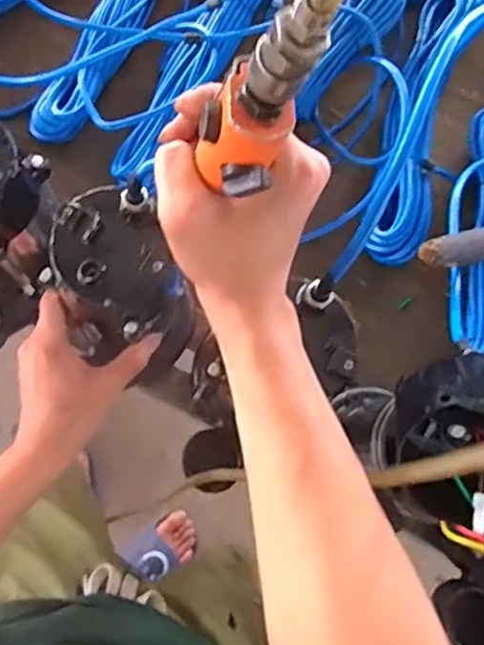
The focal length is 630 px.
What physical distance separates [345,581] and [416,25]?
0.635 m

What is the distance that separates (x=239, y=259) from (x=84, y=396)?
0.232 meters

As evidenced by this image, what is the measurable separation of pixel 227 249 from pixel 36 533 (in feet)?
1.379

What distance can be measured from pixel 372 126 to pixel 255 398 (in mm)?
452

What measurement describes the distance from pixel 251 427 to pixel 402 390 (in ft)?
0.483

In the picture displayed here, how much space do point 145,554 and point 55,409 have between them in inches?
36.30

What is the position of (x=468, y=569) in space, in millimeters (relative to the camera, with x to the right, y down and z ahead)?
(204, 222, 629)

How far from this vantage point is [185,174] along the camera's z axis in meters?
0.307

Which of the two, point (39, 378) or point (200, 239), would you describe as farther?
point (39, 378)

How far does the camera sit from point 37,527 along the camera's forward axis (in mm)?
612

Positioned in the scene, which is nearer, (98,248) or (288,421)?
(288,421)

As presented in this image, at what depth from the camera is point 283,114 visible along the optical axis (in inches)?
10.14

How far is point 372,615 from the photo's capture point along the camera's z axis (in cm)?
30.2

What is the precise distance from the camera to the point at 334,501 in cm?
32.0

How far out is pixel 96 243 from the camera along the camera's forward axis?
1.387 feet

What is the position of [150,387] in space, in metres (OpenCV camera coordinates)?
(-0.092, 0.063, 0.629)

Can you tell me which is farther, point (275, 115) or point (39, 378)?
point (39, 378)

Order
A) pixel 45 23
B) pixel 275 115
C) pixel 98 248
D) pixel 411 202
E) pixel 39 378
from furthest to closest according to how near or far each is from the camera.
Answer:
pixel 45 23, pixel 411 202, pixel 39 378, pixel 98 248, pixel 275 115

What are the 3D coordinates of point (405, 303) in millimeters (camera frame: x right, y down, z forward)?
(171, -23, 684)

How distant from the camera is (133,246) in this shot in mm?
418

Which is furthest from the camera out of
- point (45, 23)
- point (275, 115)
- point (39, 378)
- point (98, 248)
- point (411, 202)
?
point (45, 23)

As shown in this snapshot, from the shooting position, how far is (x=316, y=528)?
31.7 cm

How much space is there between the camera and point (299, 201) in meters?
0.318
